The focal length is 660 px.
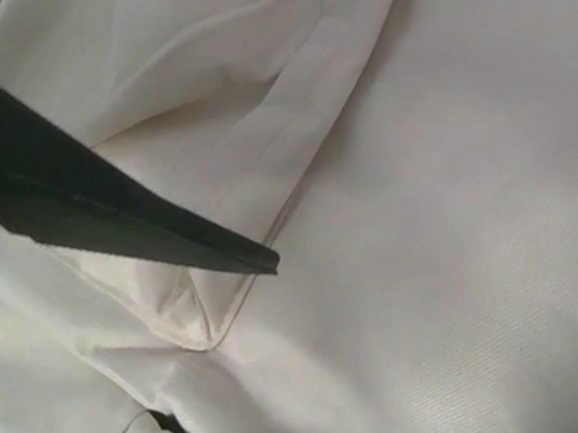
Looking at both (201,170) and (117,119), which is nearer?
(201,170)

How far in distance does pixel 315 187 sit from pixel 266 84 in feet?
0.184

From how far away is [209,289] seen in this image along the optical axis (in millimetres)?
255

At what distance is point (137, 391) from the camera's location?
258 mm

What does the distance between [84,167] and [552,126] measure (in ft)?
0.420

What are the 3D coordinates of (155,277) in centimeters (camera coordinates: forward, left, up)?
(26.6, 5.1, -2.4)

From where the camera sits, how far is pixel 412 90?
0.227 metres

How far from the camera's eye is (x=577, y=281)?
160 mm

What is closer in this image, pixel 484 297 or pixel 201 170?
pixel 484 297

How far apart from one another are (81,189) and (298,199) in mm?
121

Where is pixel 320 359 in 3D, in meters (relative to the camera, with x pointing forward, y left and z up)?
(0.219, -0.011, -0.047)

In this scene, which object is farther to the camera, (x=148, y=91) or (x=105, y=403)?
(x=148, y=91)

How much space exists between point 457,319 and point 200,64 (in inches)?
6.55

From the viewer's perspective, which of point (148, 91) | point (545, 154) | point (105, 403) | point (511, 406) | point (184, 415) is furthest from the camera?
point (148, 91)

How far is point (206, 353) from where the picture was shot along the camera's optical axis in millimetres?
256

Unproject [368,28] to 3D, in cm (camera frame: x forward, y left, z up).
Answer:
(24.2, -3.0, 7.0)

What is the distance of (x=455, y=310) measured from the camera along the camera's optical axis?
18.9 centimetres

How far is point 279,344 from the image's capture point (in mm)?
234

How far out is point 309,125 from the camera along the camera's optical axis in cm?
25.2

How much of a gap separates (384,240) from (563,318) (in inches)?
2.83

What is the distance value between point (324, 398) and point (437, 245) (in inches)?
2.40

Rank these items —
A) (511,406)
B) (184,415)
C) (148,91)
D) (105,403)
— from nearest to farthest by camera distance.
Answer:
(511,406), (184,415), (105,403), (148,91)

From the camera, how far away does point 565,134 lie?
181 mm
